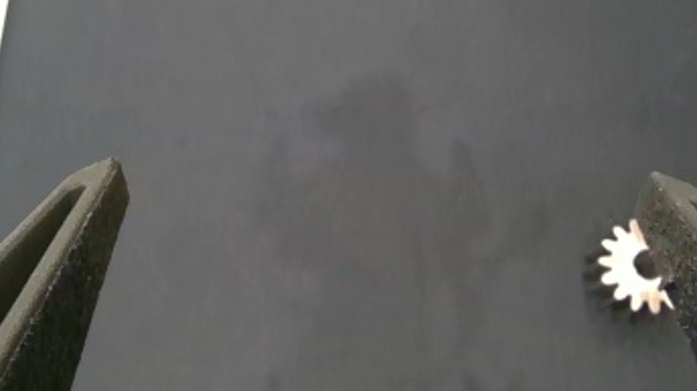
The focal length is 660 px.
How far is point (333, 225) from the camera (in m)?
0.392
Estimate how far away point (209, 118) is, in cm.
41.8
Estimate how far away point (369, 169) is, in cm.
40.1
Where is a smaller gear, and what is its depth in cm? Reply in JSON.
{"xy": [633, 286], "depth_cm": 36.0}
